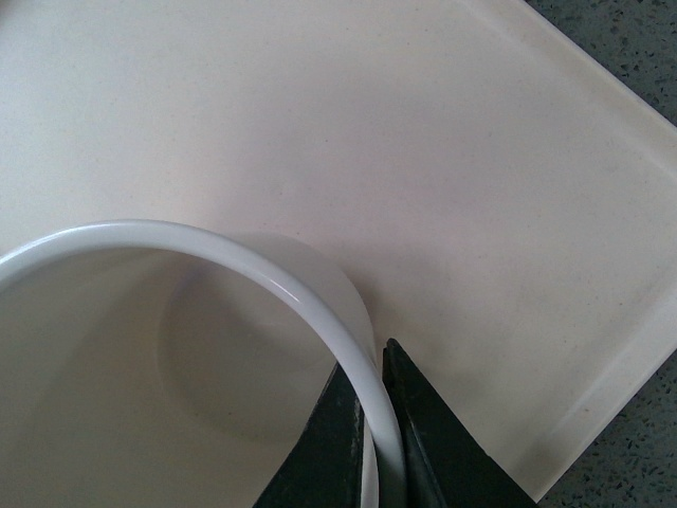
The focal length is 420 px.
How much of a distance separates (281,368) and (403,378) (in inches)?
3.54

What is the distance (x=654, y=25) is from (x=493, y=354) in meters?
0.145

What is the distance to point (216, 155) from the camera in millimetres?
167

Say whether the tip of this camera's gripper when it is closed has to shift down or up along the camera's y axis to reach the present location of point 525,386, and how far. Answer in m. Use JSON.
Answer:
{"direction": "down", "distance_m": 0.028}

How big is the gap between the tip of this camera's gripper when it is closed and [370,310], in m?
0.066

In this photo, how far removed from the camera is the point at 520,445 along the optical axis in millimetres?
165

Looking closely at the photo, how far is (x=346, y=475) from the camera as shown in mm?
60

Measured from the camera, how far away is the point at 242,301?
0.536 ft

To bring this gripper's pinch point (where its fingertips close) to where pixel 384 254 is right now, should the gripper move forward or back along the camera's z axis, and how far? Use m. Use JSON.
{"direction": "forward", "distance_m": 0.066}

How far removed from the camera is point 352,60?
167 millimetres

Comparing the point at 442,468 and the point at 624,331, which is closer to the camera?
the point at 442,468

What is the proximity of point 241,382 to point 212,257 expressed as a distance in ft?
0.348

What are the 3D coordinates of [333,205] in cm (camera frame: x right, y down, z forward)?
(-0.2, -2.1, 16.7)

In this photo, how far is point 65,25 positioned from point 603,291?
241 millimetres

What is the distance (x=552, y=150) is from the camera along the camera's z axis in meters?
0.165

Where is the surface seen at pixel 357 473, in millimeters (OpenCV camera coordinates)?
(3, 31, 61)

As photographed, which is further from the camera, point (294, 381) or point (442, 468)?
point (294, 381)

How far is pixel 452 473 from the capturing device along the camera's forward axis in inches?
2.41

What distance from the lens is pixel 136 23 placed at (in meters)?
0.168

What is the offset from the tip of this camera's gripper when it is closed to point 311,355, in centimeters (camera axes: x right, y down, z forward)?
(-1.8, 1.5, 6.3)

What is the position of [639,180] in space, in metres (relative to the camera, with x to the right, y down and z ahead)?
(0.119, -0.031, 0.165)

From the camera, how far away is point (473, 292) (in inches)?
6.51

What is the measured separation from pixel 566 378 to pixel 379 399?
5.00 inches

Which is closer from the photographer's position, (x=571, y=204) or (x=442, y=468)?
(x=442, y=468)

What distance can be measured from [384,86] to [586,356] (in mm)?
133
